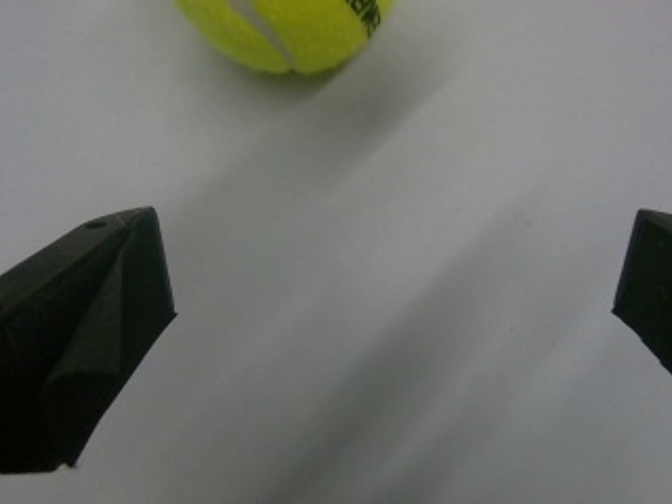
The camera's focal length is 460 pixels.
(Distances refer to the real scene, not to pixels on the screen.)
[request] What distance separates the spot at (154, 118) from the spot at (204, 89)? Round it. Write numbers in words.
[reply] two centimetres
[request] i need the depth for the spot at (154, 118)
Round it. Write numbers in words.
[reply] fifteen centimetres
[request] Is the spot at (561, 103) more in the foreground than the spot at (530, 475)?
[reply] no
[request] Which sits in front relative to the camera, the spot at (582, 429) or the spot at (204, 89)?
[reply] the spot at (582, 429)
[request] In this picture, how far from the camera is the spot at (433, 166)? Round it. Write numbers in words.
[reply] fifteen centimetres
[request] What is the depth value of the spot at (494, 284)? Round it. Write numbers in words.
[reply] fourteen centimetres
